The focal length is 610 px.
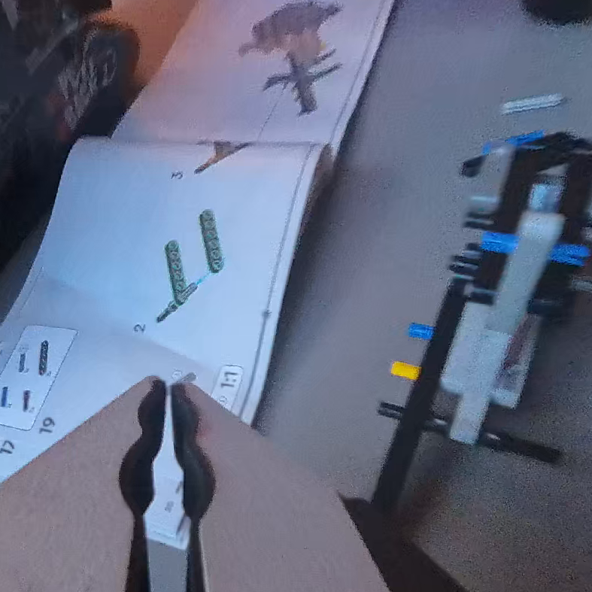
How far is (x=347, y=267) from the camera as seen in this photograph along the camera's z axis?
286mm

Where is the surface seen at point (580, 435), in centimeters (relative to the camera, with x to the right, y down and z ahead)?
(9.4, 5.1, 22.6)

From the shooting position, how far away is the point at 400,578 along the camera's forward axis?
0.261 feet

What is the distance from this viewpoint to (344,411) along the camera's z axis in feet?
0.774

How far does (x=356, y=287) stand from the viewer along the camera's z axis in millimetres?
278

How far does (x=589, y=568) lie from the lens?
0.195 meters

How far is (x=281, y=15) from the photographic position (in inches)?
16.76

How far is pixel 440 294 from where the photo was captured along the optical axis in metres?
0.272

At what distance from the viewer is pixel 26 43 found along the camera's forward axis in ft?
0.979

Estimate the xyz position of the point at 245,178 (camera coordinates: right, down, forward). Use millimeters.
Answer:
(-25, -47, 285)

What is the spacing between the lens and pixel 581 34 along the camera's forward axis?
1.240 ft

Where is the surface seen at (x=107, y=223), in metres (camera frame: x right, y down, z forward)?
(-0.091, -0.032, 0.289)
